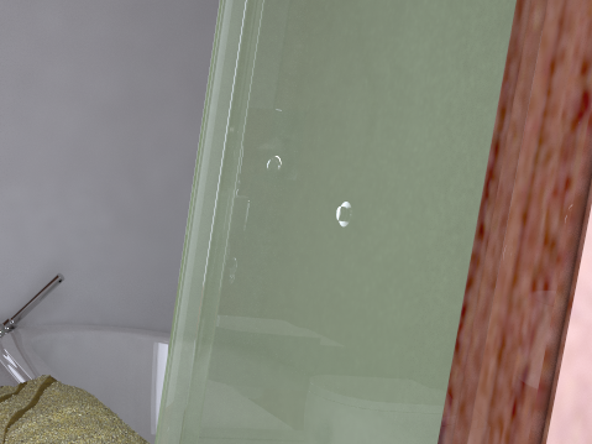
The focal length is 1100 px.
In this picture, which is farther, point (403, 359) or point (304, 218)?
point (304, 218)

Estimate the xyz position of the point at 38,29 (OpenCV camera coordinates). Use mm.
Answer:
(-752, -565, 3178)

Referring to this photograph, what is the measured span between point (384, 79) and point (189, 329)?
1.78 feet

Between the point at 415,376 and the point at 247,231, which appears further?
the point at 247,231

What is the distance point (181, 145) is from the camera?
135 inches

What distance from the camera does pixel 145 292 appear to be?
343 cm

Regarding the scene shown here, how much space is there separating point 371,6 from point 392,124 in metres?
0.15

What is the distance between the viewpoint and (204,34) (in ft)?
11.2

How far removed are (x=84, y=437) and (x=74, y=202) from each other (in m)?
1.38

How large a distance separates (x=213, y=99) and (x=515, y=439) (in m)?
0.90

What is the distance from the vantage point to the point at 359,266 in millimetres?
1185

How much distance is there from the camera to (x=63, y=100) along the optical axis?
10.6ft

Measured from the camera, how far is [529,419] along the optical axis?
28.5 inches

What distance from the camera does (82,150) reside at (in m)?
3.28

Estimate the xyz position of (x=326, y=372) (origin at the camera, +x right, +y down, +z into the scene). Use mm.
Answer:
(34, 167, 1218)

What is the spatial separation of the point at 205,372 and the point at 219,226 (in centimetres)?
20

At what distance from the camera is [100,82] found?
328 cm

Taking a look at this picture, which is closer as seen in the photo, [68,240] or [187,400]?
[187,400]

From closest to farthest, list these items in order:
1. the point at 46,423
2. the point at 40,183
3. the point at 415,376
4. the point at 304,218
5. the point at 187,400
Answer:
the point at 415,376
the point at 304,218
the point at 187,400
the point at 46,423
the point at 40,183

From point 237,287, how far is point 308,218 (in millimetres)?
198

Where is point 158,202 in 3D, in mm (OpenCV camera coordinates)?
(-429, -62, 3412)

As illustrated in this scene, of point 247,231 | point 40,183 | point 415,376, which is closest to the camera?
point 415,376

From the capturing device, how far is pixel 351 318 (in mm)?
1185
